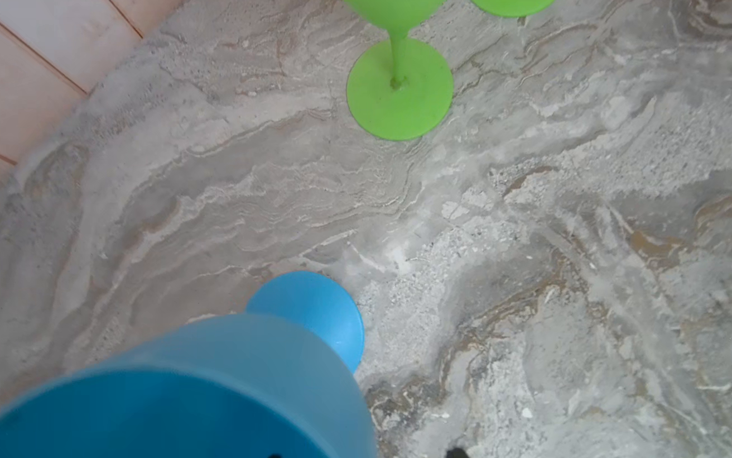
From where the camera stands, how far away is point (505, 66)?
0.891 feet

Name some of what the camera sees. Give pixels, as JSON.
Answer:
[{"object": "blue wine glass", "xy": [164, 434]}]

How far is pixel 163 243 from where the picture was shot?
261 millimetres

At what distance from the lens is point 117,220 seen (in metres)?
0.269

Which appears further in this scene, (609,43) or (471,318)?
(609,43)

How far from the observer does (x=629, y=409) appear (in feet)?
0.677

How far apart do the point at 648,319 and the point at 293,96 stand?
10.57 inches

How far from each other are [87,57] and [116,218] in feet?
0.446

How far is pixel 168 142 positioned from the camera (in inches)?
11.09

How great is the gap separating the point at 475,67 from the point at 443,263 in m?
0.134

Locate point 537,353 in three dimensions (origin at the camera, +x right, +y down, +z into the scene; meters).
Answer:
(0.102, 0.070, 0.219)

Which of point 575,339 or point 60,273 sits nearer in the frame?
point 575,339

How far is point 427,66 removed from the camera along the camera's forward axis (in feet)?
0.900

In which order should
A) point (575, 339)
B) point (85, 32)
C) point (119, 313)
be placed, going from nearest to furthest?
point (575, 339)
point (119, 313)
point (85, 32)

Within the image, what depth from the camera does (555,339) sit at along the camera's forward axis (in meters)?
0.220

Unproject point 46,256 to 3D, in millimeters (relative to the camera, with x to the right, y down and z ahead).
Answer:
(-229, 19, 267)

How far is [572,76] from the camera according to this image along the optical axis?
26.4 centimetres

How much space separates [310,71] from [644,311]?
0.872ft
